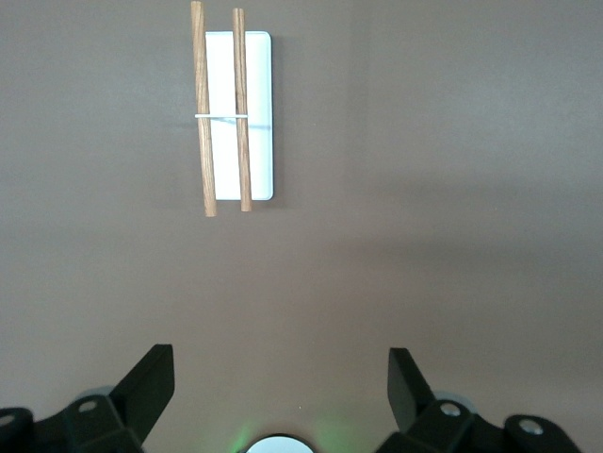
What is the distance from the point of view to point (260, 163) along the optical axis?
0.559 metres

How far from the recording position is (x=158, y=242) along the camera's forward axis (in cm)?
60.0

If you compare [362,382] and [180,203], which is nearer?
[180,203]

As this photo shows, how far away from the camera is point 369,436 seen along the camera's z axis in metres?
0.678

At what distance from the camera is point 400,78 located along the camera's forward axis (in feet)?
1.736

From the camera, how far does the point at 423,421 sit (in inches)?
4.11

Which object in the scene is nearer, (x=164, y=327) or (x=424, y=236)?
(x=424, y=236)

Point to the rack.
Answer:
(232, 112)

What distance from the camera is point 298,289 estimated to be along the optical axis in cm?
61.2

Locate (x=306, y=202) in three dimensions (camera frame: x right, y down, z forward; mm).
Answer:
(3, -44, 577)

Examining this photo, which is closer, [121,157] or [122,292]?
[121,157]

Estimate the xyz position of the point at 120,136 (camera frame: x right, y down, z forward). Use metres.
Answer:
(-0.285, -0.145, 0.561)

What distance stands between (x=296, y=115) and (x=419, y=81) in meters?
0.186

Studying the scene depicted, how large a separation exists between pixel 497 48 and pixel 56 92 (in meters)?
0.654

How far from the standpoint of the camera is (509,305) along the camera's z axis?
607mm

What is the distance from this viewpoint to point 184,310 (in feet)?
2.061

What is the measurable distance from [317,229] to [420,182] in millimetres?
177

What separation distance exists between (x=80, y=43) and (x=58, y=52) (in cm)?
3.6
